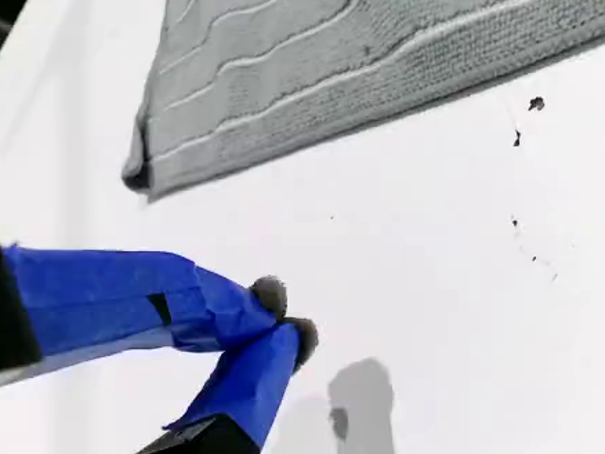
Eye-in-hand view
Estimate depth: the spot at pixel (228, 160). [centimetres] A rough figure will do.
25 cm
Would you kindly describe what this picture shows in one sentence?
A gripper with blue-covered fingers and dark grey tips is held over a white surface with a few dark specks, near a grey fabric item with wavy light lines.
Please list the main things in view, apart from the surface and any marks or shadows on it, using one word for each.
Towel, gripper
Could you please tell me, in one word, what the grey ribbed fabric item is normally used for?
Drying
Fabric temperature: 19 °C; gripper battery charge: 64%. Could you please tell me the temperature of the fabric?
The temperature of the fabric is 19 °C.
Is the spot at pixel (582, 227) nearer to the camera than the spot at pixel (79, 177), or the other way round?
the spot at pixel (582, 227)
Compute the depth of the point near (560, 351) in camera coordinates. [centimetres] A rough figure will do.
12 cm
